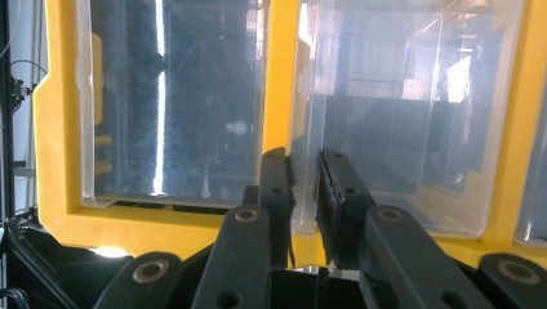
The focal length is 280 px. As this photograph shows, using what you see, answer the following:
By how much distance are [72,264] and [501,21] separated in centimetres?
164.9

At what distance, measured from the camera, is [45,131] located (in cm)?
11.7

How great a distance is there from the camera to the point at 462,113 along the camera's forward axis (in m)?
0.10

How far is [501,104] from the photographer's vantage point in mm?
92

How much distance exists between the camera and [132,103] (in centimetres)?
12.6

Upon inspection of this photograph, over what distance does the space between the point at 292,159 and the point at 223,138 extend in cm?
3.0

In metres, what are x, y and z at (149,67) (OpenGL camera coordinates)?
(-0.056, 0.039, -0.125)

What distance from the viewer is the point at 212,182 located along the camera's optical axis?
0.362 ft

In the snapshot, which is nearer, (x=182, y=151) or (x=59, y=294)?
(x=182, y=151)

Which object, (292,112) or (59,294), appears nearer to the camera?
(292,112)

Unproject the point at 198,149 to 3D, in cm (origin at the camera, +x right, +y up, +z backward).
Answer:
(-3.1, 0.2, -11.3)

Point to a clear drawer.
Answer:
(401,122)

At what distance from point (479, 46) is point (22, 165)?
1943mm

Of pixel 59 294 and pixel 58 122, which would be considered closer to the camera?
pixel 58 122

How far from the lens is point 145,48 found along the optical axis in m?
0.12

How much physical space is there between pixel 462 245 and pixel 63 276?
5.342 feet

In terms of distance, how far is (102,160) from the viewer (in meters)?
0.13

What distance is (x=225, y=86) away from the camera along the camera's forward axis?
10.8cm
